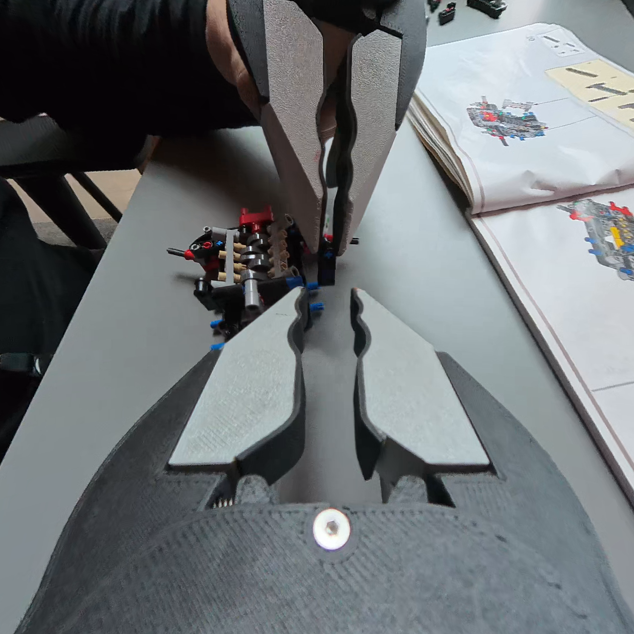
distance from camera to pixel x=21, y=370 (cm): 24.4
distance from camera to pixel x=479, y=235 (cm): 20.4
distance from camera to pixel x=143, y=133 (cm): 31.8
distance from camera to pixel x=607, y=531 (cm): 12.4
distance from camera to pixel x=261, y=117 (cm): 13.6
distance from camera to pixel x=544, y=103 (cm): 26.1
